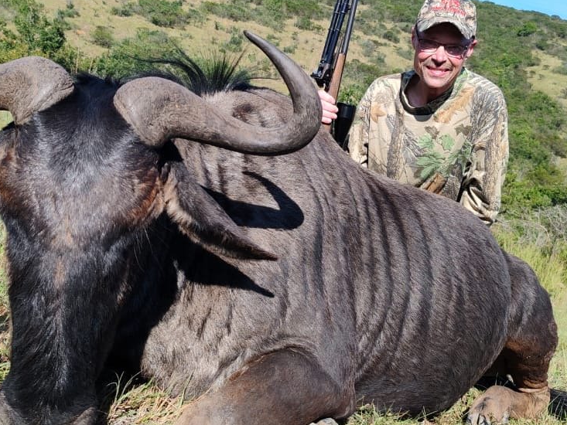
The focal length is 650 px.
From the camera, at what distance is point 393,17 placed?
58.5m

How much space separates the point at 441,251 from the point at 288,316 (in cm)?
148

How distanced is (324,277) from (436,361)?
1130 mm

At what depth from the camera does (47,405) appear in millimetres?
2654

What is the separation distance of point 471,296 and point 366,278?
0.87 meters

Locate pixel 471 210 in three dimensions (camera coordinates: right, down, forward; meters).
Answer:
(1.59, -0.02, 5.53)

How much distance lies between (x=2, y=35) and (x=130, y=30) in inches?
336

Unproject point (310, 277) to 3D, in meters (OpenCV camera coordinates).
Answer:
(0.15, 0.37, 3.71)

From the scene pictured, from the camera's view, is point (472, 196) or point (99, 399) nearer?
point (99, 399)

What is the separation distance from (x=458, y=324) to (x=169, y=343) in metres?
2.05

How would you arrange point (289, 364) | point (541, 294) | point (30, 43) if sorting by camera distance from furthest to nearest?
1. point (30, 43)
2. point (541, 294)
3. point (289, 364)

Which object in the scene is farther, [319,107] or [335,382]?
[335,382]

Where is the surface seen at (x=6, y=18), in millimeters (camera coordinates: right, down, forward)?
(-11278, -7897, 26223)

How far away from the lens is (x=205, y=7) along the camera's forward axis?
40796 millimetres

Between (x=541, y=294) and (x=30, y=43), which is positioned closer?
(x=541, y=294)

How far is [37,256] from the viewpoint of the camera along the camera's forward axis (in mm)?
2564

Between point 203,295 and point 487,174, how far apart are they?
300 centimetres

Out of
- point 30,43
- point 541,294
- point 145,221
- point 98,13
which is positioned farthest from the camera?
point 98,13

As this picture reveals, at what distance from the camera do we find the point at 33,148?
2718 millimetres

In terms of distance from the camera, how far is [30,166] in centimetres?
267

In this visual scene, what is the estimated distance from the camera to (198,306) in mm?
3457

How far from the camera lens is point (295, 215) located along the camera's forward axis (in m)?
3.79

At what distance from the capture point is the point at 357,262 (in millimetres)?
4120
